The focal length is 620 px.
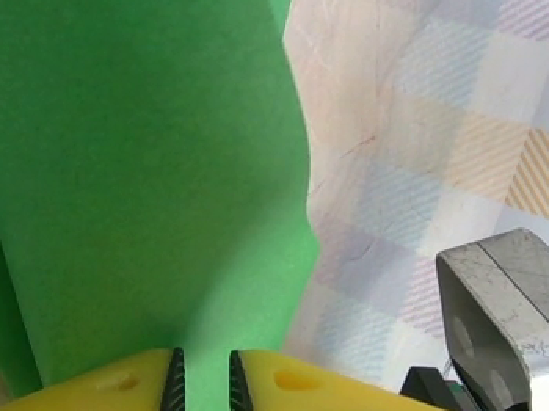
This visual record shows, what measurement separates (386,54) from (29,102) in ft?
0.417

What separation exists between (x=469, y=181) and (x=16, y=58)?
366mm

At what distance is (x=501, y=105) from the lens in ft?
1.330

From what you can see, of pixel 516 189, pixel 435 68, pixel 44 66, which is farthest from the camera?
pixel 516 189

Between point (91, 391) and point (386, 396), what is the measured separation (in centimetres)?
3.6

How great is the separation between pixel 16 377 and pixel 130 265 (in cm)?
2.2

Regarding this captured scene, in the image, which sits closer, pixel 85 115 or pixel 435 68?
pixel 85 115

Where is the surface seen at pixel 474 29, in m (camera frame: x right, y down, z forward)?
(0.084, -0.075, 0.266)

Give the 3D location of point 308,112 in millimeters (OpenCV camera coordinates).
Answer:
(8, -22, 142)

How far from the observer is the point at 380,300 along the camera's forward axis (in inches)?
11.22

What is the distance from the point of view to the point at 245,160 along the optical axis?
0.320ft

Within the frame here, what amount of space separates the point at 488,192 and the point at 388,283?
24.7cm

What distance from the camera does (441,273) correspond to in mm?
160

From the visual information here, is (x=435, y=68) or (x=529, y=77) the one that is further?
(x=529, y=77)

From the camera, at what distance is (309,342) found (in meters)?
0.209

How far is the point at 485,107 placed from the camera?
1.154 feet

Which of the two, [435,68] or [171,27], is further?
[435,68]

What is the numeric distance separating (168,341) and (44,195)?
0.037m

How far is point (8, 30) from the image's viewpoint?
6.2 cm

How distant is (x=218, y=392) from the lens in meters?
0.114

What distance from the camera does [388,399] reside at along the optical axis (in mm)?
77

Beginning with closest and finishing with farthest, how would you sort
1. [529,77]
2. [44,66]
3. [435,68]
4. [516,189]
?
1. [44,66]
2. [435,68]
3. [529,77]
4. [516,189]

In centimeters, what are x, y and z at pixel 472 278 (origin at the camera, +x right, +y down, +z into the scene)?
(4.4, 1.6, 14.7)
